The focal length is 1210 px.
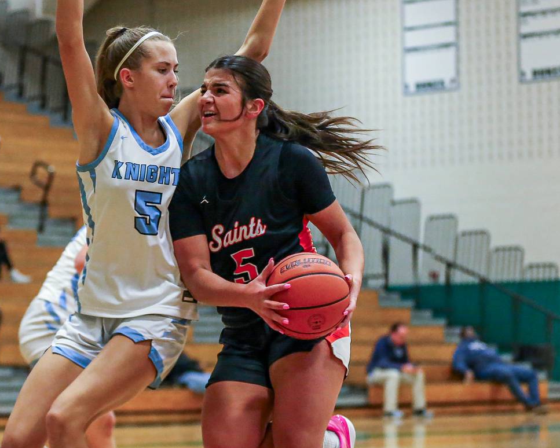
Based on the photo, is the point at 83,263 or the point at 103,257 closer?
the point at 103,257

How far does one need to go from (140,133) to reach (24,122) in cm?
1616

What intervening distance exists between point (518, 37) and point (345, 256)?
1450cm

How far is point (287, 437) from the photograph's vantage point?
410 centimetres

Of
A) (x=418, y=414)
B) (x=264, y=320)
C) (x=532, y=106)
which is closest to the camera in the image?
(x=264, y=320)

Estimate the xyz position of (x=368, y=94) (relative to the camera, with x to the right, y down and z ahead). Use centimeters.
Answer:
(145, -212, 1966)

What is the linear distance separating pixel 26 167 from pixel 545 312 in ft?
26.3

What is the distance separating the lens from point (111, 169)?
13.9ft

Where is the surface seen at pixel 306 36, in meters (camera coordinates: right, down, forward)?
(0.45, -3.17, 20.35)

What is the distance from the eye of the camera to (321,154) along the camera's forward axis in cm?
488

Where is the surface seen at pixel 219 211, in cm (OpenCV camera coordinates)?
(-22, -4, 434)

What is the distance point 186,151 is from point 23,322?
1.85 m

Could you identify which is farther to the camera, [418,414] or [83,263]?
[418,414]

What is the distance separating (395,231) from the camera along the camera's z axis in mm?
18901

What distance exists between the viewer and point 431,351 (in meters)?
16.7

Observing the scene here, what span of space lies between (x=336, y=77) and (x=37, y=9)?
529 centimetres

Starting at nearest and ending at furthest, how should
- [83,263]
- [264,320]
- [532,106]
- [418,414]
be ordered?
[264,320]
[83,263]
[418,414]
[532,106]

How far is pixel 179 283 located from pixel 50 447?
29.9 inches

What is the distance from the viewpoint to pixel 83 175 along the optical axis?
4314 millimetres

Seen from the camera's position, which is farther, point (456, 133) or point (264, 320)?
point (456, 133)

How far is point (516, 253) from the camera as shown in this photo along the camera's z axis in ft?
59.7

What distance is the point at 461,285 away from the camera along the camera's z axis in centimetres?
1839

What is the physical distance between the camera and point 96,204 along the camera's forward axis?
4276 millimetres
